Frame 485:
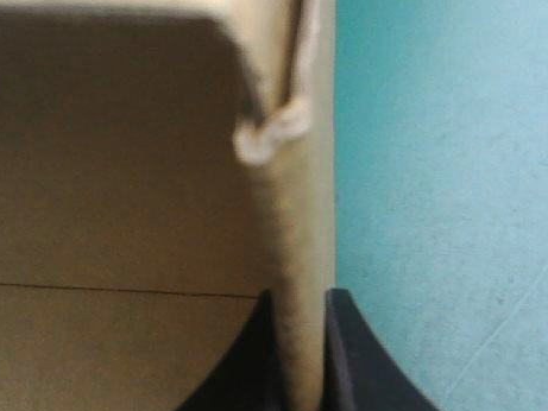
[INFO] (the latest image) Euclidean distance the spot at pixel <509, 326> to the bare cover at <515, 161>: 7.0 cm
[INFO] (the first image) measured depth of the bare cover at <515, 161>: 24.5 cm
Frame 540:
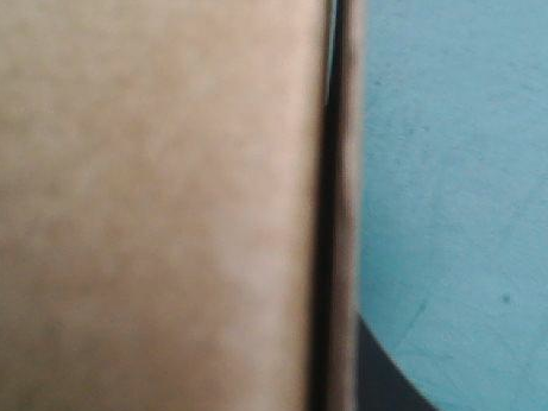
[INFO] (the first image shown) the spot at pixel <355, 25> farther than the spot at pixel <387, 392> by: 21.3 cm
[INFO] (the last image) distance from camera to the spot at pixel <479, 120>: 26.2 cm
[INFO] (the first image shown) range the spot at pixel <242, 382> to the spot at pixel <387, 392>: 2.0 cm
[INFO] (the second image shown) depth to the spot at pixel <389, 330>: 27.1 cm
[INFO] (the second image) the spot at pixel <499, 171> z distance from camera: 26.2 cm
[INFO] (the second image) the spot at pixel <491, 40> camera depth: 26.0 cm
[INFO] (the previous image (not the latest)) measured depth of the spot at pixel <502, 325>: 22.0 cm
